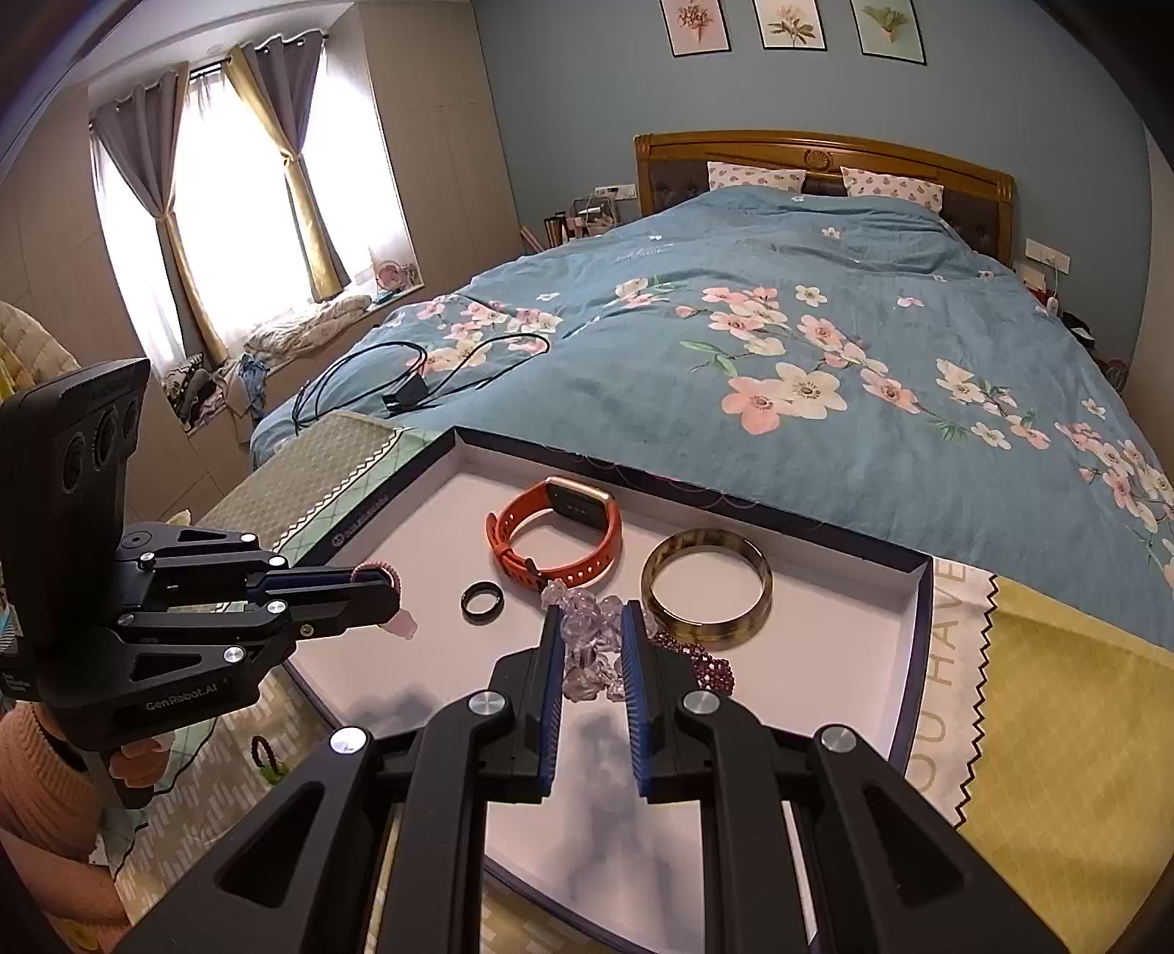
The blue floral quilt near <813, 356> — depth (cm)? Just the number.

49

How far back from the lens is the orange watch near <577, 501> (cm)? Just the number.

24

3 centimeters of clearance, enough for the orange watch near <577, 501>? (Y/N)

N

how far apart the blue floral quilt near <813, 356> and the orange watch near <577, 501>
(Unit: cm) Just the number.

42

